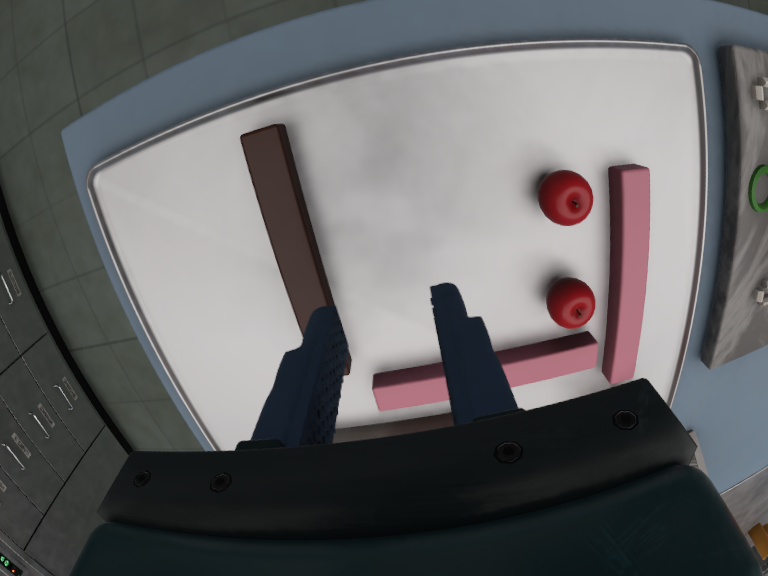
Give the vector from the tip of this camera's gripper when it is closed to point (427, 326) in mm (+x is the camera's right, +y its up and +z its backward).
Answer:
(24, -11, -67)

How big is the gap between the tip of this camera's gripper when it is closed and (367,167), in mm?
77

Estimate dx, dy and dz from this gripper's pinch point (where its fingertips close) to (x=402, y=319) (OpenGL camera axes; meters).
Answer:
(0.009, -0.006, -0.065)

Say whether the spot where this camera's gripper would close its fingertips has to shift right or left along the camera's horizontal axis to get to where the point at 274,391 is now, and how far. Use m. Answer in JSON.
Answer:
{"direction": "left", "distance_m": 0.033}

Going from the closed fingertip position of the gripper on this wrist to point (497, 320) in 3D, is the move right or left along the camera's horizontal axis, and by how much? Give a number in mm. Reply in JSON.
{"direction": "right", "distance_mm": 65}

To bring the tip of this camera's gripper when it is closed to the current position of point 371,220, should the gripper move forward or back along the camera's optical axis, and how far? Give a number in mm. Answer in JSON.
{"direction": "forward", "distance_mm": 41}

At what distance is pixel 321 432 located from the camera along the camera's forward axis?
0.10m

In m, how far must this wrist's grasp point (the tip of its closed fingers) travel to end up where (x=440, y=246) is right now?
0.06

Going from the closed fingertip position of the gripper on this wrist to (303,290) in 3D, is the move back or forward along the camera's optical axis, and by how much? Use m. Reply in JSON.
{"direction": "forward", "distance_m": 0.040}

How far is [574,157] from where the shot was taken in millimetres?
177

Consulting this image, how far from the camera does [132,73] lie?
2.849 feet

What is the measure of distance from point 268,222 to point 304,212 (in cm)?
1.8

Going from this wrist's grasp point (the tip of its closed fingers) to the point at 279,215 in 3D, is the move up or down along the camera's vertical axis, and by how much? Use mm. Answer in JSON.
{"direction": "up", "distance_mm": 46}

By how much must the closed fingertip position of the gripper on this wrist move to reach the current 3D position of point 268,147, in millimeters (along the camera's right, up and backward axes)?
(-54, 75, -10)

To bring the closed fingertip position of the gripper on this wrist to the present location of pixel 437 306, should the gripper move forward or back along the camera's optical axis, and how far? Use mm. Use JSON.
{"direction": "back", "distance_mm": 22}

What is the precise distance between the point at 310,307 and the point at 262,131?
0.298ft

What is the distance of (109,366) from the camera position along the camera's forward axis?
132.9cm

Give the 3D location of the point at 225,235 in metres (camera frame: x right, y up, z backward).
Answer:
(-0.086, 0.029, -0.197)

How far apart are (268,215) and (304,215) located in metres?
0.02

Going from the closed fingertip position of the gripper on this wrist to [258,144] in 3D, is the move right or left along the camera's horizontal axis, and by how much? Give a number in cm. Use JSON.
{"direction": "left", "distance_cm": 5.9}
